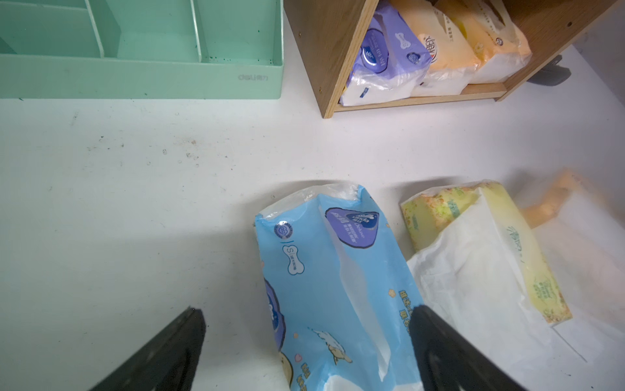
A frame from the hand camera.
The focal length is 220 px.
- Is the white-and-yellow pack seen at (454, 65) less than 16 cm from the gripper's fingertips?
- No.
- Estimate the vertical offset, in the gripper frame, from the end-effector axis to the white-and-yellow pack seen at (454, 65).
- Up 9.7 cm.
